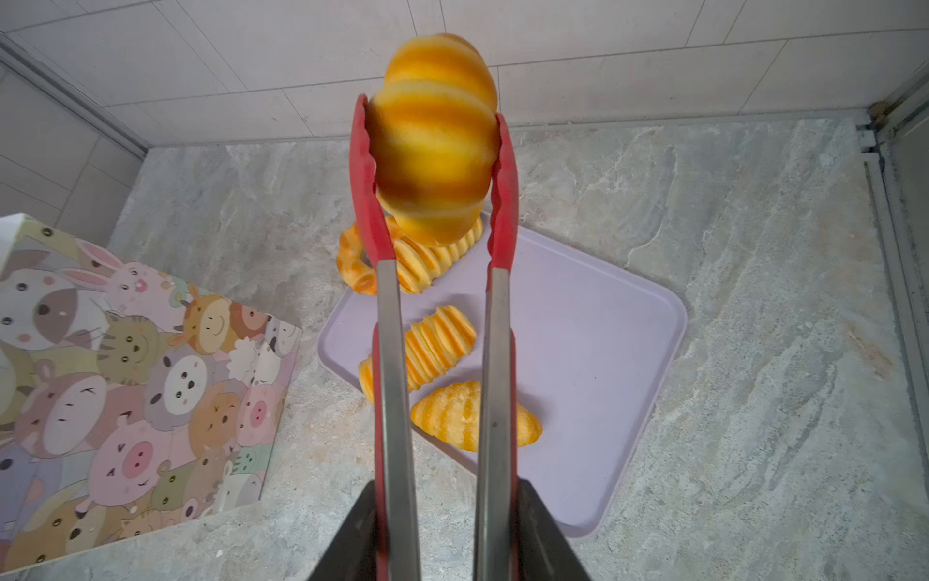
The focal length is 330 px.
Which side of the fingers is the lilac tray near <603, 352> on, and how far over? Right: 177 mm
Would moving the gripper 120 mm in its pointing direction leave it still before the lilac tray near <603, 352>? (Y/N) Y
